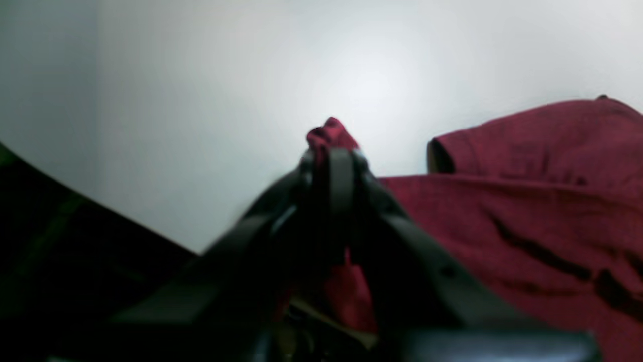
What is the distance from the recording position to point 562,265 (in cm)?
17.7

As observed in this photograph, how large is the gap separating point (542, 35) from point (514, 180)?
16.0cm

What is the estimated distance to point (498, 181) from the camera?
17.1cm

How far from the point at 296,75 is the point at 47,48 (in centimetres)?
14.5

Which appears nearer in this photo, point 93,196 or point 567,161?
point 93,196

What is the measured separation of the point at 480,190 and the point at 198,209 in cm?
17.1

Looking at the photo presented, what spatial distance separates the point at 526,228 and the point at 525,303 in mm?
48

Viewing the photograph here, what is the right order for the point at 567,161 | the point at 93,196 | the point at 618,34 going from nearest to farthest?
the point at 93,196 → the point at 567,161 → the point at 618,34

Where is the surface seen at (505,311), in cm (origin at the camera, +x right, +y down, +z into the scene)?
(3.5, 2.5, 5.3)

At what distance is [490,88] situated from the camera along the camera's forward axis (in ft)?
0.700

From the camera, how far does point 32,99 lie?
14.8 centimetres

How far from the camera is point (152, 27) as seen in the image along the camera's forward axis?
17.0 cm

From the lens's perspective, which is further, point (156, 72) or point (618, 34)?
point (618, 34)

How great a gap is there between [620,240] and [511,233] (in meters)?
0.080

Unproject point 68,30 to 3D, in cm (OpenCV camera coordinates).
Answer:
(-15.4, -9.2, 15.9)

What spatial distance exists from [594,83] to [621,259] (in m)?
0.157

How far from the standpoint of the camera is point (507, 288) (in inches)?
6.71

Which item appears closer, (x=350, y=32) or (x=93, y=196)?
(x=93, y=196)

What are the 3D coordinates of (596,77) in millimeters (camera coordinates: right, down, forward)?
(242, -96, 241)

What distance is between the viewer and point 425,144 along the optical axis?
19.1cm

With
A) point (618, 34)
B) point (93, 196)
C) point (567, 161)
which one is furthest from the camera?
point (618, 34)

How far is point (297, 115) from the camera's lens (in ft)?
0.579

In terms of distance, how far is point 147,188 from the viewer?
151 mm
